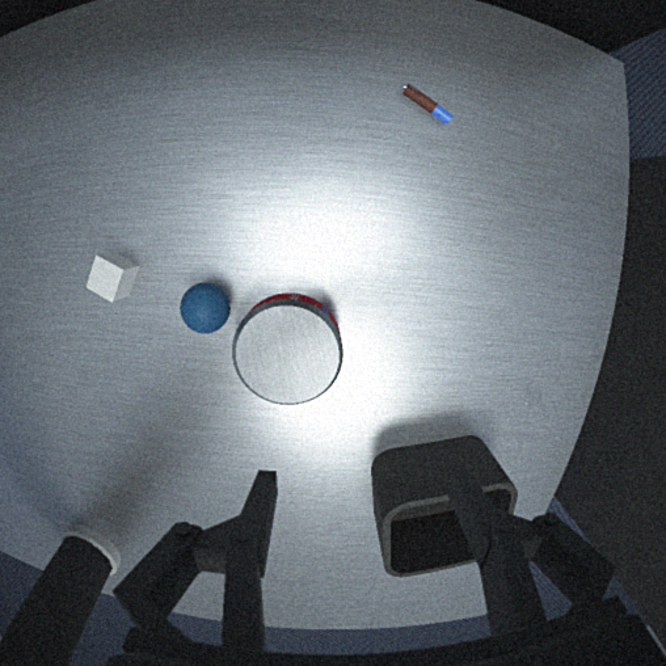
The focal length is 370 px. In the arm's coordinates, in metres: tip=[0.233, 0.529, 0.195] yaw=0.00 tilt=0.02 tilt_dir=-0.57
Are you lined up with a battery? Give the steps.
Battery: pixel (428, 104)
Where the gripper would land: (338, 337)
Error right in the image ~ 0.066 m
Error up in the image ~ 0.185 m
Image right, in the arm's axes = (cos(yaw), sin(yaw)) = (cos(0.00), sin(0.00)) = (1.000, 0.000)
Image up, in the arm's axes = (-sin(yaw), cos(yaw)) = (0.000, 1.000)
Move = error right * image right + error up * image up = 0.066 * (1.000, 0.000) + 0.185 * (0.000, 1.000) = (0.066, 0.185) m
New position = tip + move = (0.233, 0.529) + (0.066, 0.185) = (0.299, 0.714) m
Length of the move = sqrt(0.066**2 + 0.185**2) = 0.196 m
Lined up (within 0.02 m)? 0.196 >= 0.02, so no
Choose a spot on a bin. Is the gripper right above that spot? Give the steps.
Bin: pixel (426, 483)
Where the gripper would land: (338, 337)
Error right in the image ~ 0.077 m
Error up in the image ~ -0.116 m
Image right, in the arm's axes = (cos(yaw), sin(yaw)) = (cos(0.00), sin(0.00)) = (1.000, 0.000)
Image up, in the arm's axes = (-sin(yaw), cos(yaw)) = (0.000, 1.000)
Move = error right * image right + error up * image up = 0.077 * (1.000, 0.000) + (-0.116) * (0.000, 1.000) = (0.077, -0.116) m
New position = tip + move = (0.233, 0.529) + (0.077, -0.116) = (0.310, 0.413) m
Length of the move = sqrt(0.077**2 + (-0.116)**2) = 0.139 m
Lined up (within 0.02 m)? 0.139 >= 0.02, so no
